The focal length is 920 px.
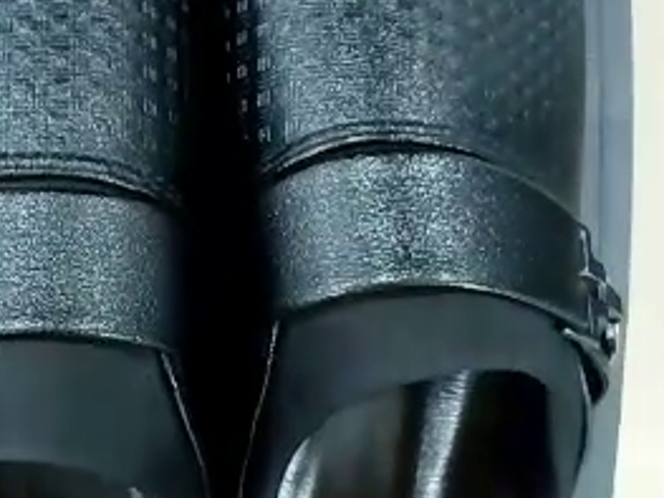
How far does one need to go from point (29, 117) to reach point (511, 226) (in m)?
0.078

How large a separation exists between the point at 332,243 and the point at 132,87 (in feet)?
0.136

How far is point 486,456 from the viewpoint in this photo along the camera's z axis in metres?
0.137

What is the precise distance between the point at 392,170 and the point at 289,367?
3.5 centimetres

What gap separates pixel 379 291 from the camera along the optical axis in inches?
5.48

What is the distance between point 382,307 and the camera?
13.8cm

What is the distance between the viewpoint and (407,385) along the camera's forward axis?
14.0cm

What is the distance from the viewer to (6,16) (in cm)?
13.9

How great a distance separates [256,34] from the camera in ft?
0.514

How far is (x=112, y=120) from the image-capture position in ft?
0.465

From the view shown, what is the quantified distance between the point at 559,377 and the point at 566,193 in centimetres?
3.8

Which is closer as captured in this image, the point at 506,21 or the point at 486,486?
the point at 486,486

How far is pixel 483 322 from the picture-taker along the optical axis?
0.139 meters

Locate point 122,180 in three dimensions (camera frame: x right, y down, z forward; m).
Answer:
(-0.032, -0.011, 0.139)

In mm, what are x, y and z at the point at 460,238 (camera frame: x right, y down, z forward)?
(20, -2, 143)

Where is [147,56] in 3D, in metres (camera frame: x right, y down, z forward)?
(-0.030, -0.032, 0.149)

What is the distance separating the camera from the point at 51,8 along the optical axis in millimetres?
141

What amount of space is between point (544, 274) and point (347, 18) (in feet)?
0.176

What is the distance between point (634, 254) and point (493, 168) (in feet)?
0.685

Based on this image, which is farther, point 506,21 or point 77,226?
point 506,21
